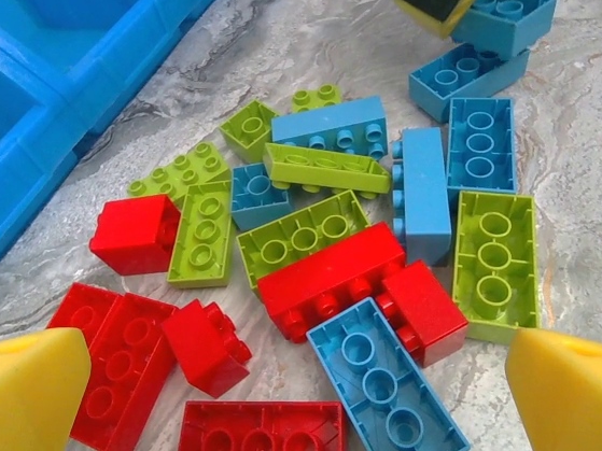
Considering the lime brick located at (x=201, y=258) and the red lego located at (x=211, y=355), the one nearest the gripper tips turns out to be the red lego.
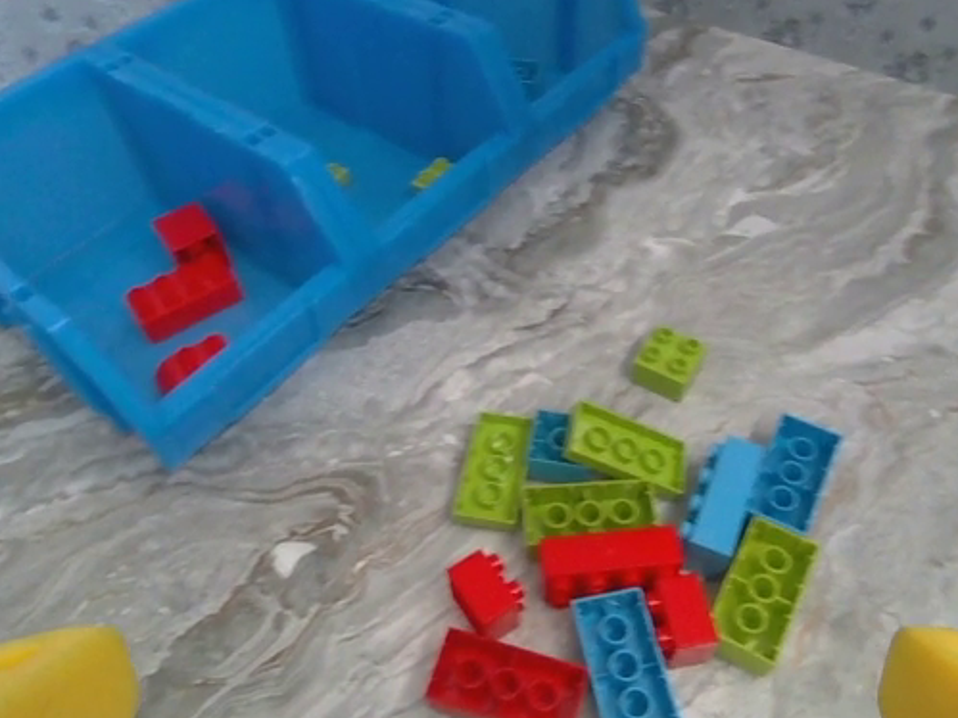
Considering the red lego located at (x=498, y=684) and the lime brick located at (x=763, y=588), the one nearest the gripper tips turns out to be the red lego.
